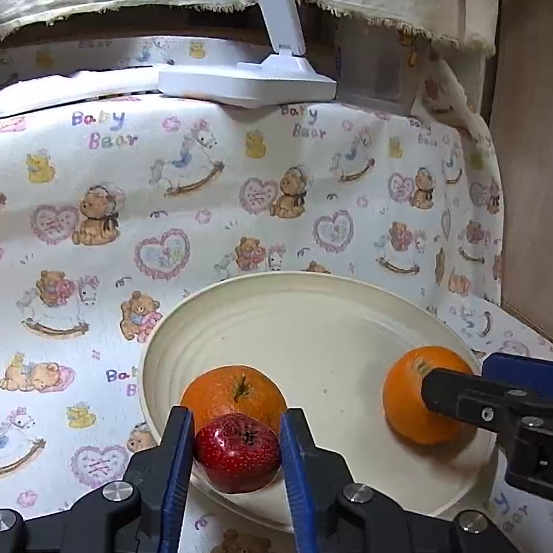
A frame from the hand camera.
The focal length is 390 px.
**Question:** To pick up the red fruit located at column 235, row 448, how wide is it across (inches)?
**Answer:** Roughly 0.9 in.

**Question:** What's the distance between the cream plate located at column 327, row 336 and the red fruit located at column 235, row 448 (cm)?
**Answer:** Roughly 15.4 cm.

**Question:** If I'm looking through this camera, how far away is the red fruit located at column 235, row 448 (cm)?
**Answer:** Roughly 11.0 cm.

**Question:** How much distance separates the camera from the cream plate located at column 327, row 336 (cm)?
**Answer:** Roughly 24.8 cm.

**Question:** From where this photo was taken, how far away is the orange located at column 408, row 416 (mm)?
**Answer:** Roughly 176 mm.

